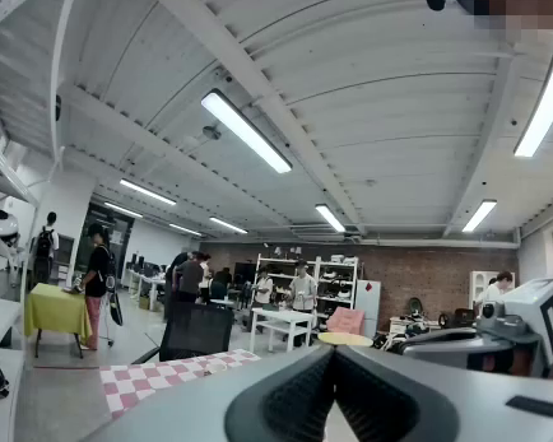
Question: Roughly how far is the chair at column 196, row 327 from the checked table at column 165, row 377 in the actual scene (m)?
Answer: Around 0.66 meters

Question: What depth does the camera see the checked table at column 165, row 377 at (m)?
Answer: Around 0.63 meters

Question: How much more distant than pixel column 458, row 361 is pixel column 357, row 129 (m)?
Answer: Around 1.83 meters

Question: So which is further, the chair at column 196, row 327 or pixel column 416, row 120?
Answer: Pixel column 416, row 120

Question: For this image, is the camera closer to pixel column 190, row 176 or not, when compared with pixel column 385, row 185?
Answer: No

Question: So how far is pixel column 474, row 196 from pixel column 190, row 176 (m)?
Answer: Around 5.09 meters

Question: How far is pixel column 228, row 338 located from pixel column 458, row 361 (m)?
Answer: Around 1.45 meters

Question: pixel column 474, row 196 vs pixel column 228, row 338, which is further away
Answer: Pixel column 474, row 196

